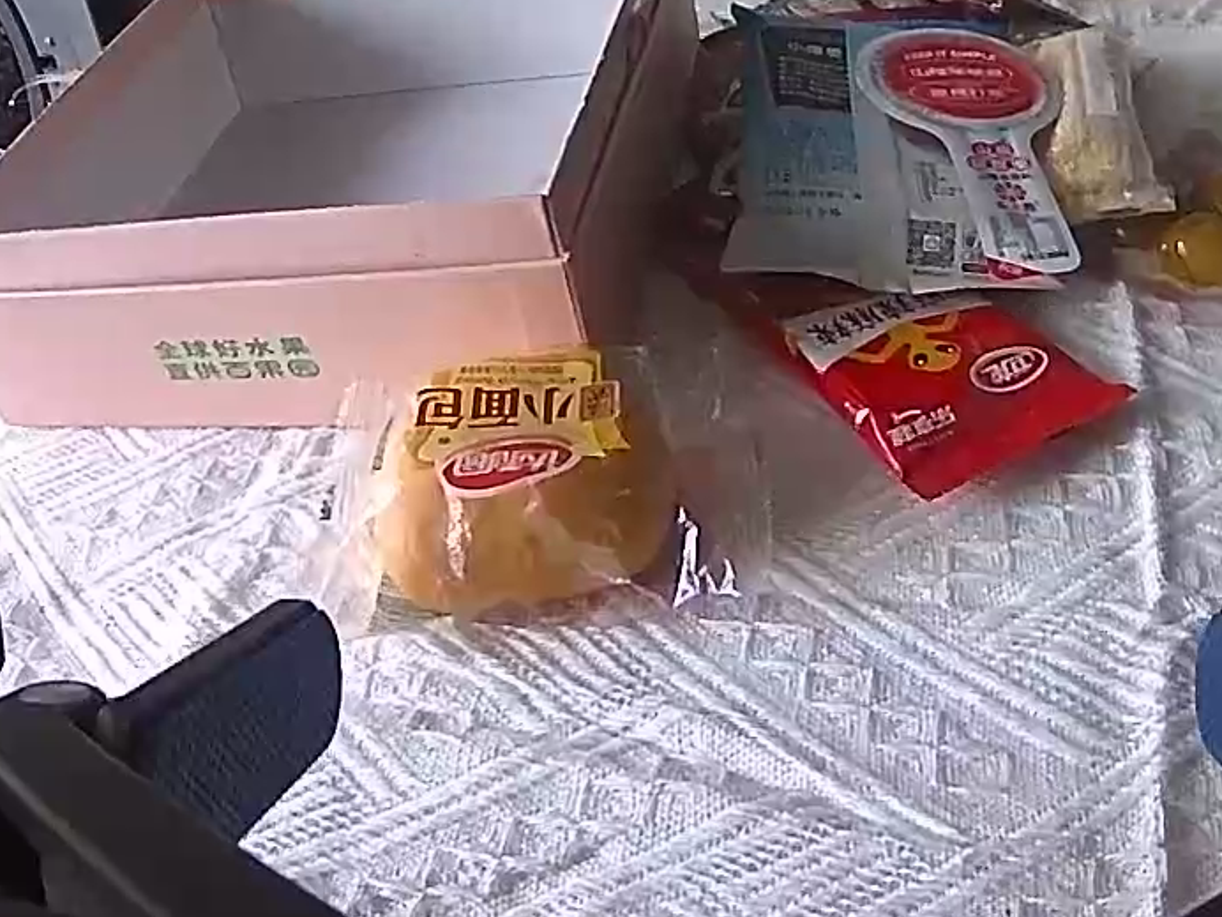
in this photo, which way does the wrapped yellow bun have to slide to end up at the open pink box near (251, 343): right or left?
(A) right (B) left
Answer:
B
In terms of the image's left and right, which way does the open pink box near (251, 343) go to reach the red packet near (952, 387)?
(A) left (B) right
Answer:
B
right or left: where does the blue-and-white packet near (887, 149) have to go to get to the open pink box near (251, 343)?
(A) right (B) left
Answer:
B
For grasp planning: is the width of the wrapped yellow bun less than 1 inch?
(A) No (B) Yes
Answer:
A
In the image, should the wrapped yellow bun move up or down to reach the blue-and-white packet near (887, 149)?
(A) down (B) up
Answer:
B
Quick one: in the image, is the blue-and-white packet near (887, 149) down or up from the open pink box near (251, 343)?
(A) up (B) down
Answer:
A
